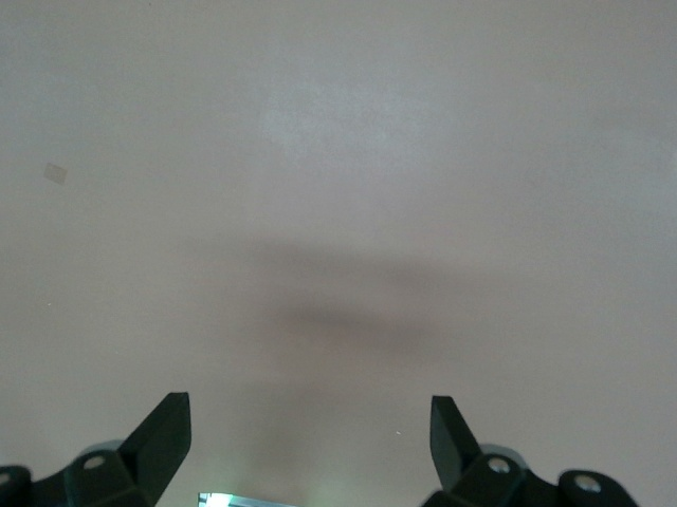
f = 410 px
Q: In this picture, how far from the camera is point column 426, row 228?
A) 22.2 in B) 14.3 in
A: A
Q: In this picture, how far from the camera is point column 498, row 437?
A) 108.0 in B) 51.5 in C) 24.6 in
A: C
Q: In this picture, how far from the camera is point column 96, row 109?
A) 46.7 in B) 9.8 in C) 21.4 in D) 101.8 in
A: C
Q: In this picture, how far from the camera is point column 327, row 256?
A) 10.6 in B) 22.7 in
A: B
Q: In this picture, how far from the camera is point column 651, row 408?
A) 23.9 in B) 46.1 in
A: A
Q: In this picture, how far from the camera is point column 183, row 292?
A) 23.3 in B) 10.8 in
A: A
